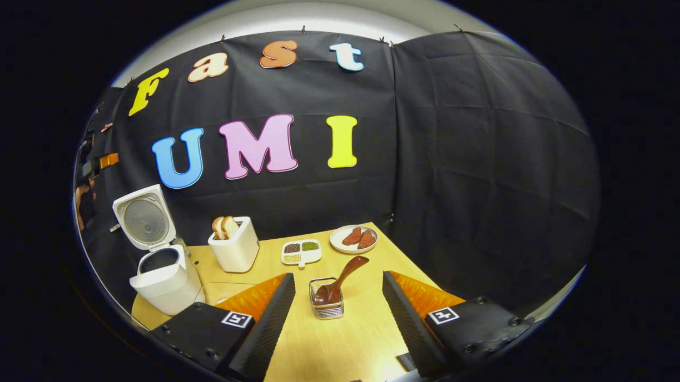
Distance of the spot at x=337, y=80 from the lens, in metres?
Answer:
0.827 m
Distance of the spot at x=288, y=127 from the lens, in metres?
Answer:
0.803 m
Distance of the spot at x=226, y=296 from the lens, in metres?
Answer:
0.397 m
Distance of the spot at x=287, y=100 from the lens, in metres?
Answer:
0.761 m
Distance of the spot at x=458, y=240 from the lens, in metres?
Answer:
0.728 m
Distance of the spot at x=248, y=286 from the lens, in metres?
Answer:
0.463 m
